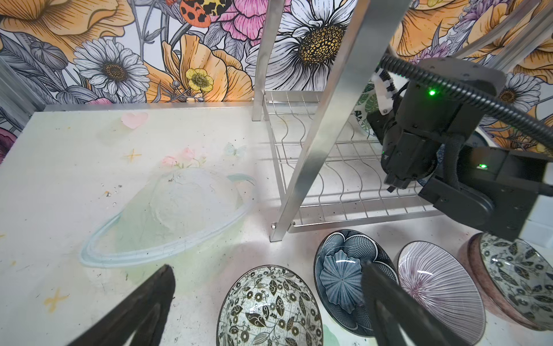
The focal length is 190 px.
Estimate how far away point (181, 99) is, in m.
0.491
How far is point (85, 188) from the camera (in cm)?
32.8
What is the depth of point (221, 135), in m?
0.428
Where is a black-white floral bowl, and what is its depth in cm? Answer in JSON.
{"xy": [269, 314], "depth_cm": 26.3}
